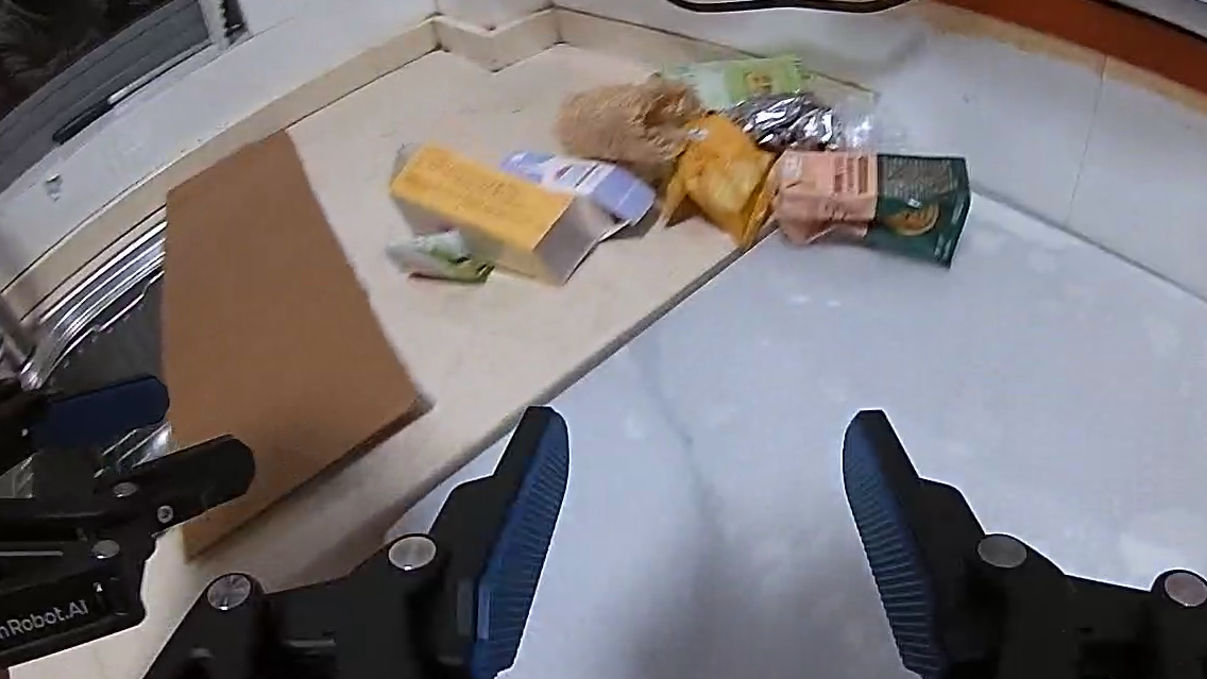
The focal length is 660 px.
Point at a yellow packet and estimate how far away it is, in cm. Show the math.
Location: (719, 168)
Edge pixels: (710, 220), (743, 132)
Size in the image = √((743 - 710)² + (220 - 132)²) = 94 px
Actual size ≈ 5.4 cm
Distance = focal length × actual size / size in the image = 660 × 5.4 / 94 = 37.9 cm
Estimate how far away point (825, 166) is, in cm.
35.1
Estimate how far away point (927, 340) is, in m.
0.314
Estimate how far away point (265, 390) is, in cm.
31.9
